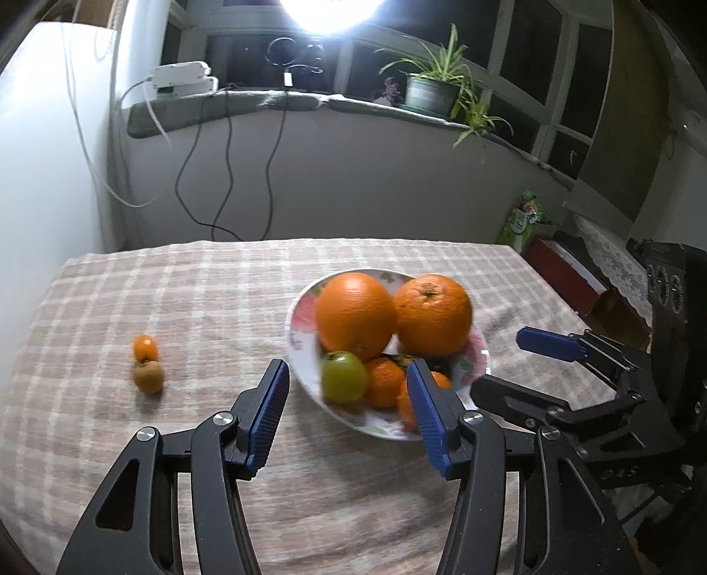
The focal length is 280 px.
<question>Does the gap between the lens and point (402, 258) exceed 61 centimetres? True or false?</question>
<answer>false</answer>
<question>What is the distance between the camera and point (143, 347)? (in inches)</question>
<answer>approximately 7 inches</answer>
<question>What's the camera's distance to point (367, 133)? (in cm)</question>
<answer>approximately 56 centimetres</answer>
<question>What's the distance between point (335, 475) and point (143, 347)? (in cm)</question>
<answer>approximately 18 centimetres</answer>
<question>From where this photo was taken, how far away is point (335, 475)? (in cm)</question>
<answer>approximately 15 centimetres</answer>
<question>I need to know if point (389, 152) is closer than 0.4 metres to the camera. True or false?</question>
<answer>false</answer>
